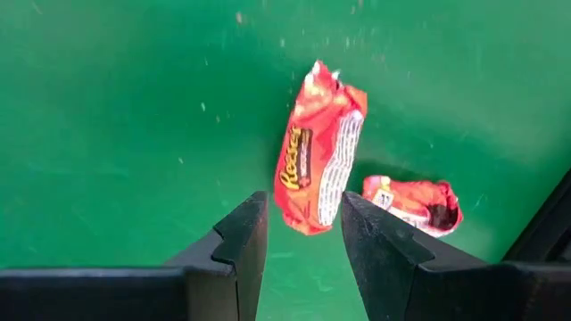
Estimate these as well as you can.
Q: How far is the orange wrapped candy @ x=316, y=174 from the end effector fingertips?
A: 3 cm
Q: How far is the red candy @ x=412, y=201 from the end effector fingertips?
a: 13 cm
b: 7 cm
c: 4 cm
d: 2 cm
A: b
